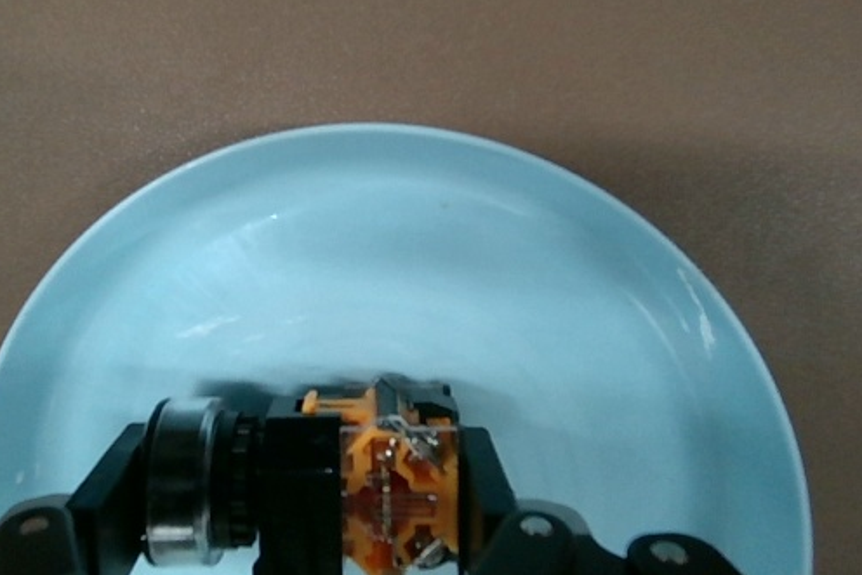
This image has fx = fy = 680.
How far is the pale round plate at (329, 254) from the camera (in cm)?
14.5
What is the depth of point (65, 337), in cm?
15.7
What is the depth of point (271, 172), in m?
0.15
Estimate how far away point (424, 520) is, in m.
0.14
